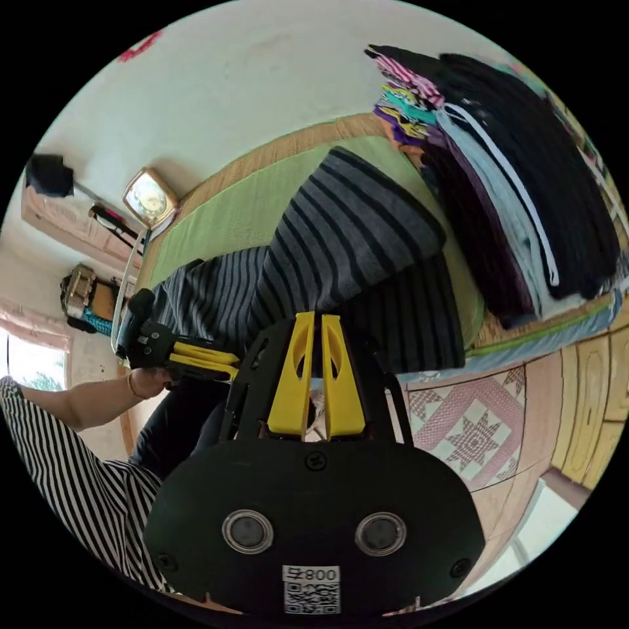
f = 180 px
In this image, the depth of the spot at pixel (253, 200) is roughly 45.8 cm.
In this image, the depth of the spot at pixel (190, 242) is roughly 54.1 cm.
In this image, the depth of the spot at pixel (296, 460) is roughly 4.5 cm.
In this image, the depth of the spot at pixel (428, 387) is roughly 69.9 cm.
